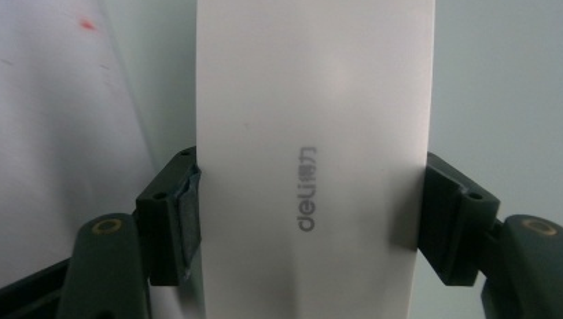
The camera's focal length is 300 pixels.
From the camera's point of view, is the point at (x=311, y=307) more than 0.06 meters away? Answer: yes
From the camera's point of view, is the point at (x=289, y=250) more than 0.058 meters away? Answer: yes
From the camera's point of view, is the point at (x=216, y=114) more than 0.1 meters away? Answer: no
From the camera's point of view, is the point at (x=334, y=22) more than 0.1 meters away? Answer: no
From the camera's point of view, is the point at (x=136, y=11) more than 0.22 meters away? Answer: no
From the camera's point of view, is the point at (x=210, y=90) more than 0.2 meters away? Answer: no
